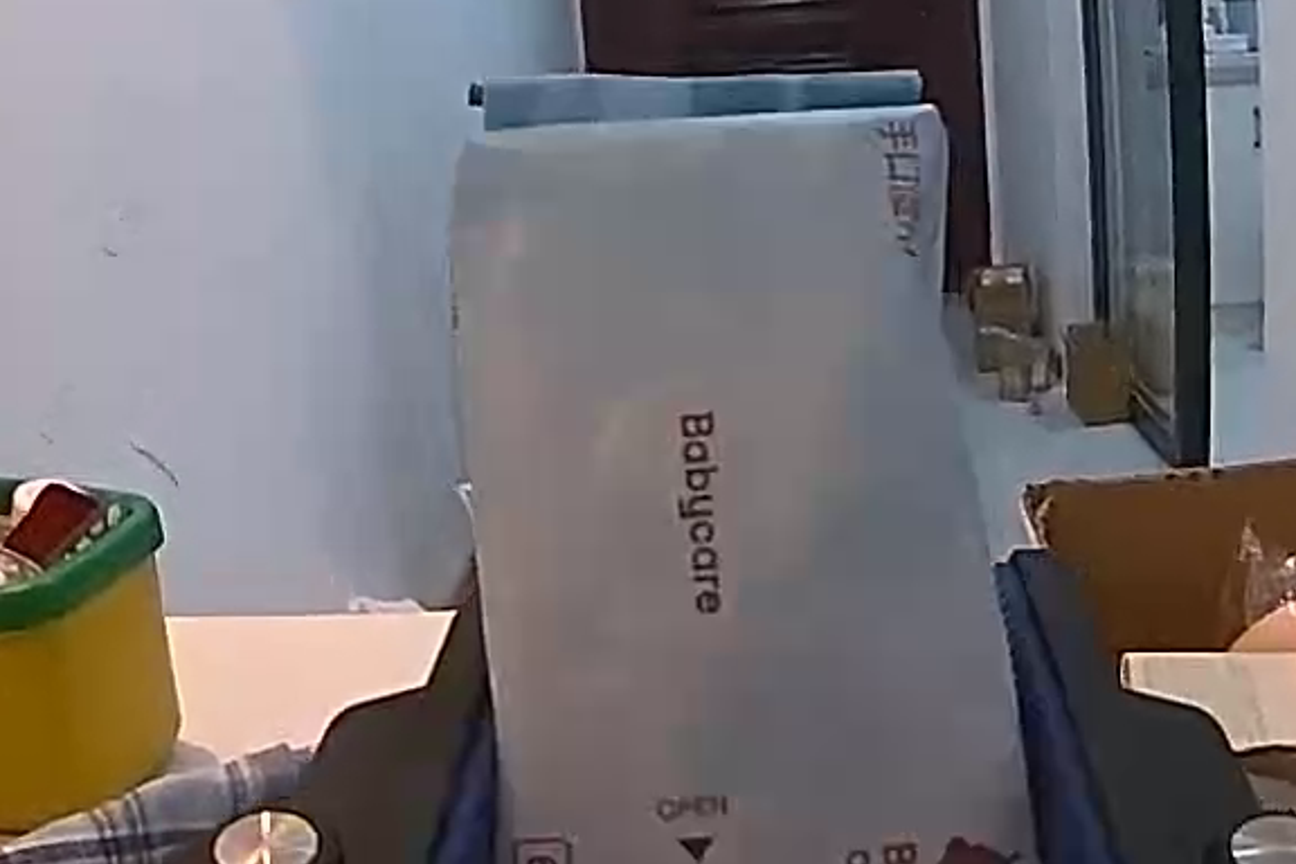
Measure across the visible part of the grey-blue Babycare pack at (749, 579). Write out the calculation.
Real span ≈ 3.8 cm
Edges: (482, 606), (990, 555)
Apparent span = sqrt((990 - 482)^2 + (606 - 555)^2) = 511 px
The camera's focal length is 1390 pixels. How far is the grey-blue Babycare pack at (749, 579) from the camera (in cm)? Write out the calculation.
Depth = focal length * real span / apparent span = 1390 * 3.8 / 511 = 10.3 cm
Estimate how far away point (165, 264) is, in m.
1.234
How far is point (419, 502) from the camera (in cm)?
202.6
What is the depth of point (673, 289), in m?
0.105
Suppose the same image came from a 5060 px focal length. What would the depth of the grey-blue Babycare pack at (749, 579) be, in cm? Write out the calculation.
Depth = focal length * real span / apparent span = 5060 * 3.8 / 511 = 37.6 cm
